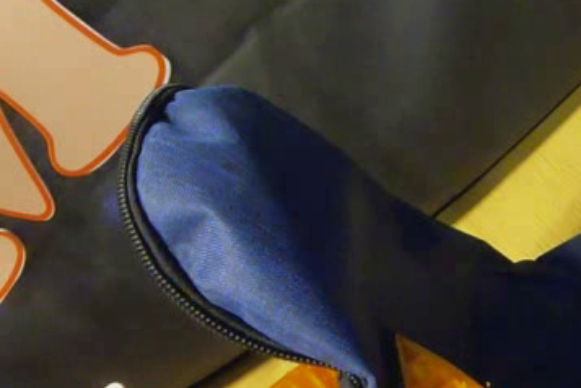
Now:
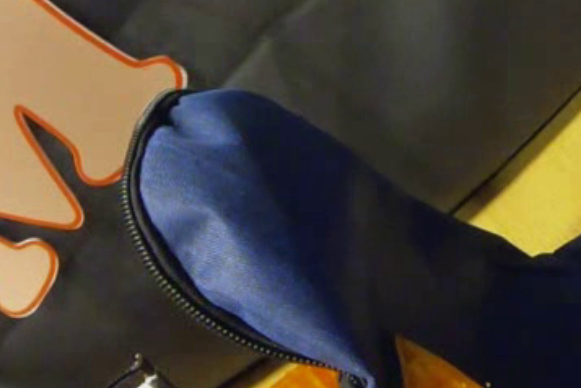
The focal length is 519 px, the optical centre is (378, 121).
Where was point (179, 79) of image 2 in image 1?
[163, 69]
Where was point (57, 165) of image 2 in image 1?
[30, 152]
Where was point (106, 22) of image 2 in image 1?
[91, 7]
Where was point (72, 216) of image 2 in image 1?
[42, 206]
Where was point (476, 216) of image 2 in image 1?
[458, 220]
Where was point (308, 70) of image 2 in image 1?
[294, 67]
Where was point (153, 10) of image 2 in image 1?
out of view
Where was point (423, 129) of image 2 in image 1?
[407, 133]
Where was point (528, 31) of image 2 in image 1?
[515, 39]
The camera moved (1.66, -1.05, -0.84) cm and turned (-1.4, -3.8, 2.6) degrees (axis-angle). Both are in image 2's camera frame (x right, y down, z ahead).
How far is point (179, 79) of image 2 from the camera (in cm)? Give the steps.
Same point in image 1: (163, 69)
Lens distortion: too large to triangulate
Estimated depth ≈ 43.5 cm
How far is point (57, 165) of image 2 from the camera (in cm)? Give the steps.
Same point in image 1: (30, 152)
Lens distortion: too large to triangulate
Estimated depth ≈ 41.5 cm
